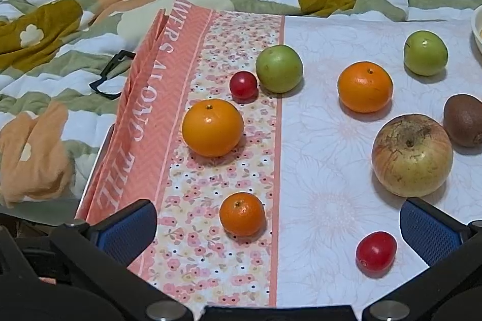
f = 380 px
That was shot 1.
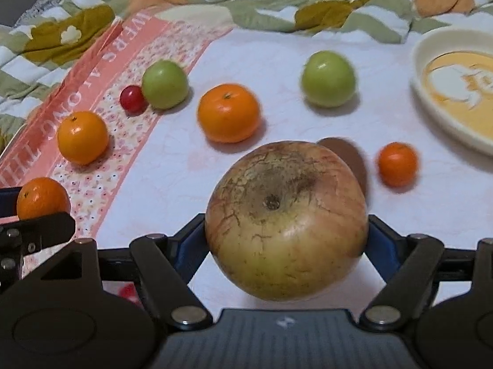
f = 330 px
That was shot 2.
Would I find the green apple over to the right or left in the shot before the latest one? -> right
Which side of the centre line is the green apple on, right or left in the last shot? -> right
